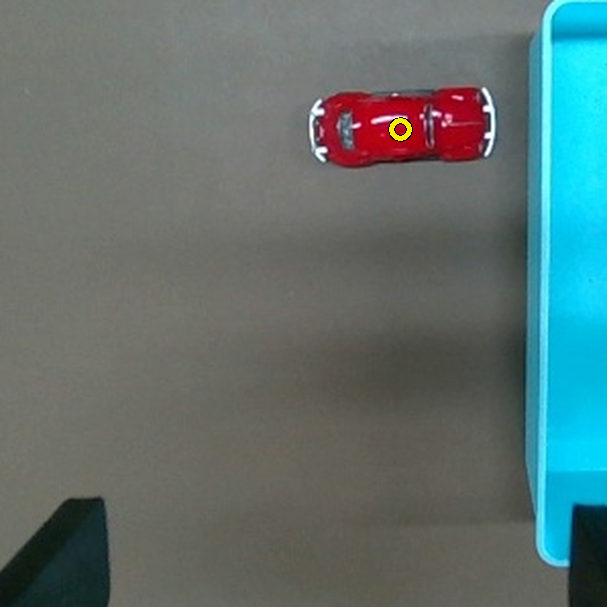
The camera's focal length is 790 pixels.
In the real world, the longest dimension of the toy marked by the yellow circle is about 11.5 cm.
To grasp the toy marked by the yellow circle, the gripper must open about 4.1 cm.
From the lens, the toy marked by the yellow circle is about 47.6 cm away.
